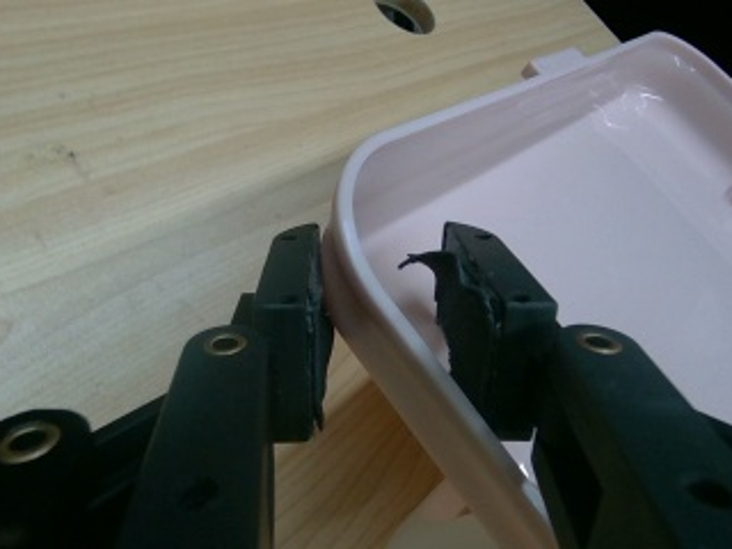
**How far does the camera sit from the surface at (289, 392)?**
~84 millimetres.

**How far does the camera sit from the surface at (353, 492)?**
~185 millimetres.

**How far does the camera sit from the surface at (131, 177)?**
~200 millimetres.

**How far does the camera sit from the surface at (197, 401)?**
~62 millimetres.

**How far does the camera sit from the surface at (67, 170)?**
~189 millimetres.

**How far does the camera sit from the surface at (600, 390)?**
~66 millimetres.

